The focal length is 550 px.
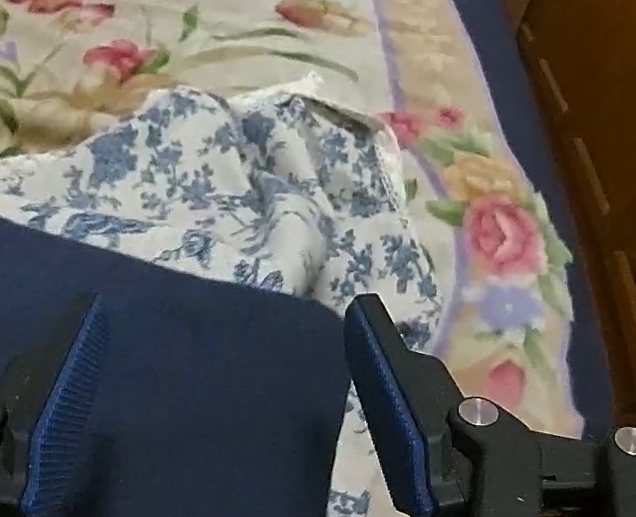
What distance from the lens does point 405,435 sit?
83 millimetres

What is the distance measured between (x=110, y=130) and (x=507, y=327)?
0.45 metres

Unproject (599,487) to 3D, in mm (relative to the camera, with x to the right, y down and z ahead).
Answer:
(45, 37, 73)

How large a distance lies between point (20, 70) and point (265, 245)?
1.991ft

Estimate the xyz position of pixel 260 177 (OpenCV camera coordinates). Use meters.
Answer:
(-0.052, -0.073, 0.496)

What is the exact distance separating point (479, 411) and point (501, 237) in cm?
56.5

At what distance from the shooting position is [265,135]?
1.755ft

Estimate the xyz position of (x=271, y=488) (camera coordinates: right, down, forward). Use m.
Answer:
(-0.011, 0.066, 0.146)

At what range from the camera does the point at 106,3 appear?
77.2cm

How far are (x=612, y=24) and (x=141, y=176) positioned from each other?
129.0cm

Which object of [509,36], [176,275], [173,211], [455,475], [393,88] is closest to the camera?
[455,475]

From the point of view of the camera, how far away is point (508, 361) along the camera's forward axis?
52.1 cm

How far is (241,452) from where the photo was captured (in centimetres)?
15.2

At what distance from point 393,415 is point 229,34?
30.75 inches

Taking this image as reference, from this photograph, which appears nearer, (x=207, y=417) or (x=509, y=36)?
(x=207, y=417)

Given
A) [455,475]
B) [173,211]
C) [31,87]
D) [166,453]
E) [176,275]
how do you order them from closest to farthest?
[455,475] → [166,453] → [176,275] → [173,211] → [31,87]

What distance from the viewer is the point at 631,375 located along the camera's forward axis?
3.506 feet

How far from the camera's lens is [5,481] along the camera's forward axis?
0.06 meters

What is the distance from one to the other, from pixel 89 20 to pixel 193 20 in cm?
16.7

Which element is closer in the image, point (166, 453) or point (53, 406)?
point (53, 406)

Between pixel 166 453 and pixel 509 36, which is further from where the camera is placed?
pixel 509 36

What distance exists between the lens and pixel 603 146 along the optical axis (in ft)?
4.17

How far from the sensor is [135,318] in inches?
6.78
